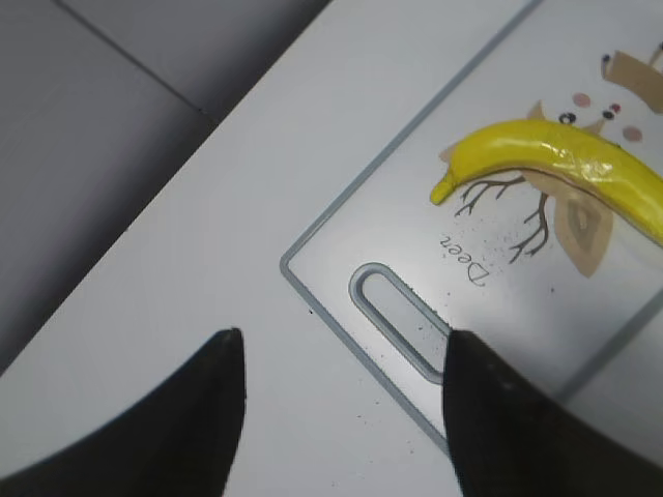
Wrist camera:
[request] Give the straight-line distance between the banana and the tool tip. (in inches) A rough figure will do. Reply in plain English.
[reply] Around 11 inches to the banana.
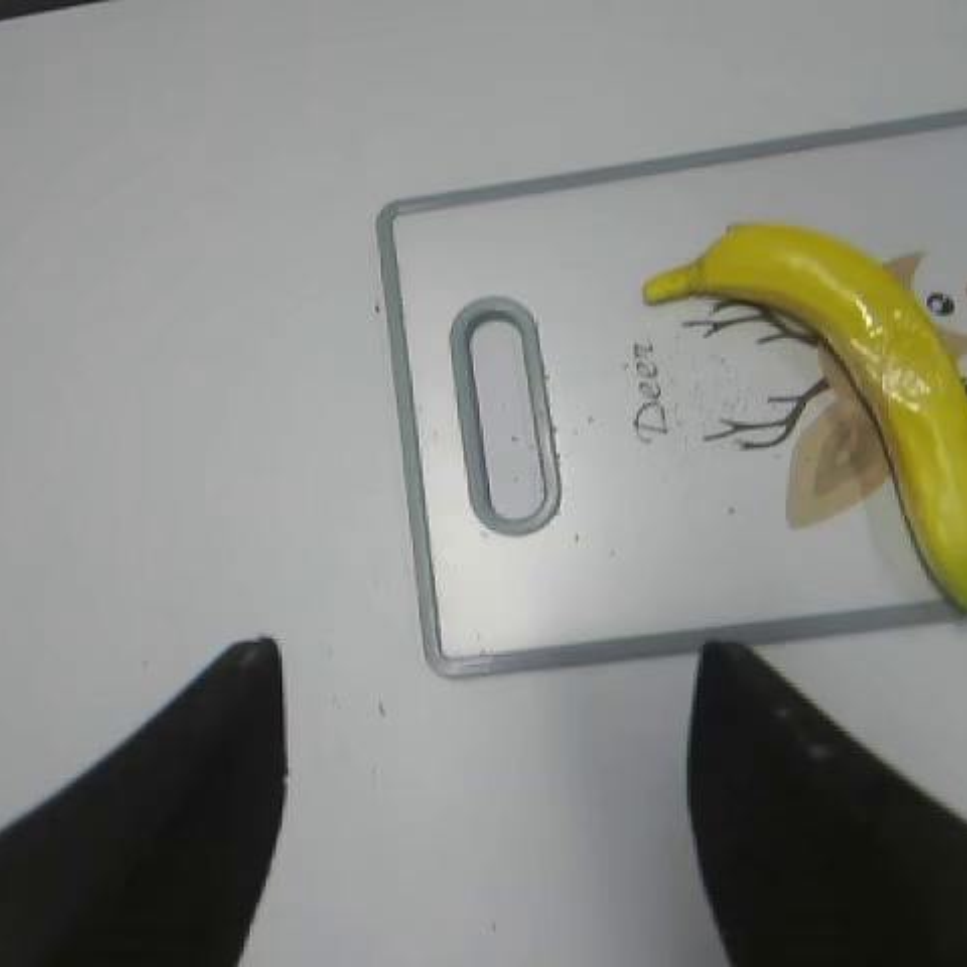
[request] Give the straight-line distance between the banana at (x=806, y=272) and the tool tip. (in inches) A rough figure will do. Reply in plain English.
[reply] Around 13 inches to the banana.
